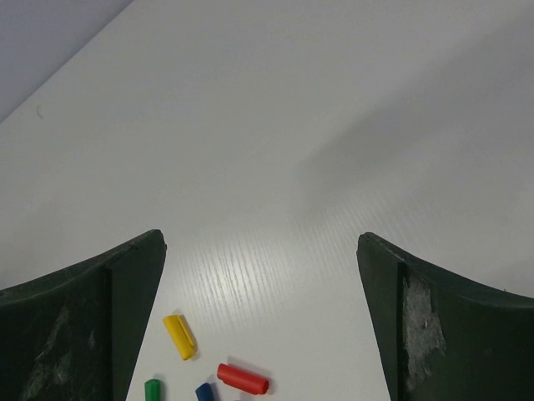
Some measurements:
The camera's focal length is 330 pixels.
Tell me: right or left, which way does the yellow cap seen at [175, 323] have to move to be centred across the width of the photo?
Right
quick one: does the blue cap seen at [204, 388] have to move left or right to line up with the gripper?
Right
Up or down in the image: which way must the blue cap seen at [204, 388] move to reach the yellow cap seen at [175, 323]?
Up
